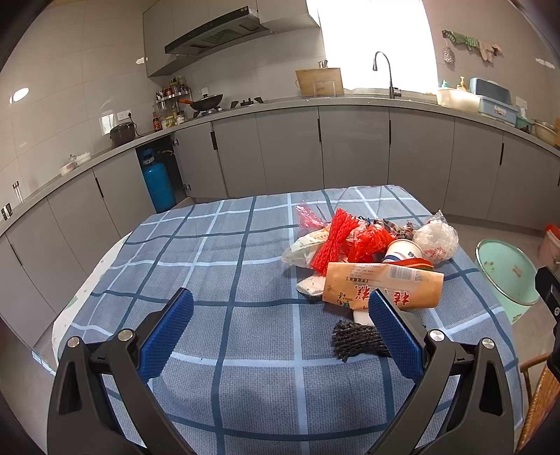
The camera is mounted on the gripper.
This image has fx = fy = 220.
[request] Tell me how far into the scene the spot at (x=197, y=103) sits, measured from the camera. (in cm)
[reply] The depth is 154.0 cm.
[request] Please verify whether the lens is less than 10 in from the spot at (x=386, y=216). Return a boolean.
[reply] false
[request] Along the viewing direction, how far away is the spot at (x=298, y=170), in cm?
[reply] The depth is 142.0 cm.
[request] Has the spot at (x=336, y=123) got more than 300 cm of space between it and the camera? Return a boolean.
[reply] false
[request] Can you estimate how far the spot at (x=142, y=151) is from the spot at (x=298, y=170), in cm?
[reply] It's about 134.3 cm.
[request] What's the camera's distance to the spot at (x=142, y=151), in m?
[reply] I'd say 1.498 m.
